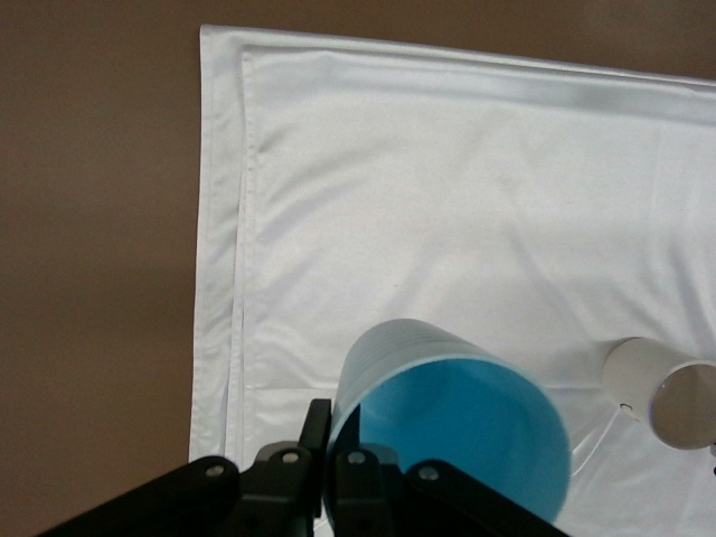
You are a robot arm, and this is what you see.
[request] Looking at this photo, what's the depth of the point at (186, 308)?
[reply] That's 46.5 centimeters.
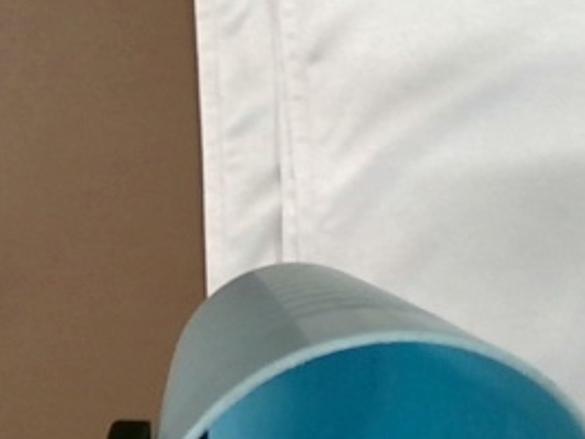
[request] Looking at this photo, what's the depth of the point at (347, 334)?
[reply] That's 13.4 centimeters.
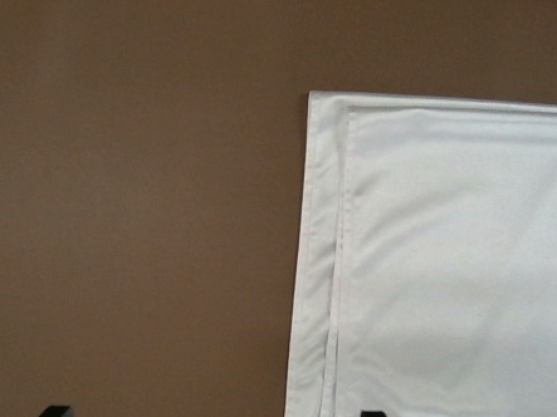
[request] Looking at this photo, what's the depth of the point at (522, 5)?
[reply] That's 59.5 centimeters.
